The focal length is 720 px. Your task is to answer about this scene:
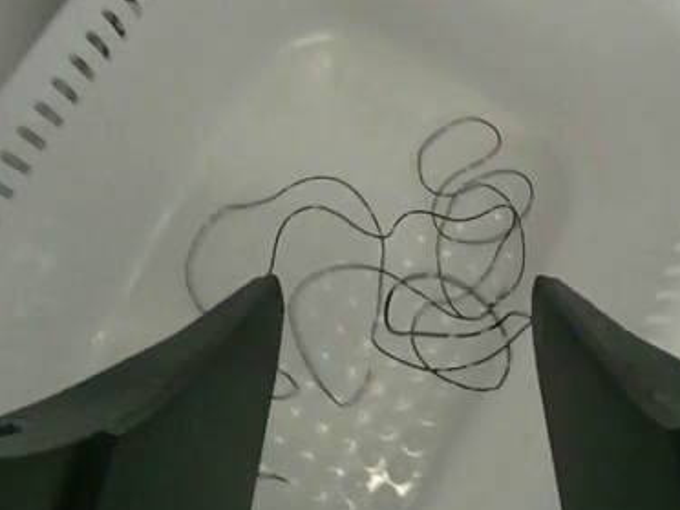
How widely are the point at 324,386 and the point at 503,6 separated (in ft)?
0.772

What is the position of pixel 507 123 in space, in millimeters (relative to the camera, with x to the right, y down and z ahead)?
(103, -83, 443)

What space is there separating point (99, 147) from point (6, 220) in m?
0.058

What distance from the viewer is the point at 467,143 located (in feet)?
1.460

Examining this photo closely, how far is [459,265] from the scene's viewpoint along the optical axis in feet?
1.417

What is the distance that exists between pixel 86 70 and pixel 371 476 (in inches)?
10.18

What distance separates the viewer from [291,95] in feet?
1.489

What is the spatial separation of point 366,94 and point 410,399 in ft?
0.626

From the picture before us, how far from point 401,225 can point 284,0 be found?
150 millimetres

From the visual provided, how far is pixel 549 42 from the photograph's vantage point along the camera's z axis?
1.229 feet

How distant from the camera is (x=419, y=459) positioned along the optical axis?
411 mm

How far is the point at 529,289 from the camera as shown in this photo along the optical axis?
1.400 ft

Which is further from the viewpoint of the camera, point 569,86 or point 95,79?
point 569,86

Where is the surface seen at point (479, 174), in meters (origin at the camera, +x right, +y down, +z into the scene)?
(0.084, -0.050, 0.441)

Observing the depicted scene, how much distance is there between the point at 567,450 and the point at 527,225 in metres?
0.322

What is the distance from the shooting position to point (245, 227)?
440 mm

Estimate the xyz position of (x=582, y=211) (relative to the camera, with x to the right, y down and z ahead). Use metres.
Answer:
(0.145, -0.027, 0.428)

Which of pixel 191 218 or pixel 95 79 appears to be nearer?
pixel 95 79

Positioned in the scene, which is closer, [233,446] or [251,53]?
[233,446]

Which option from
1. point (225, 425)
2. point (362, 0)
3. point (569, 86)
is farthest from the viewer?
point (362, 0)

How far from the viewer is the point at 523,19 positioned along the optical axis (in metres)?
0.374

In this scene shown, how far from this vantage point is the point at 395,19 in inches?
16.90

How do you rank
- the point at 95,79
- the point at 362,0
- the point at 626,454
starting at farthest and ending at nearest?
the point at 362,0 → the point at 95,79 → the point at 626,454
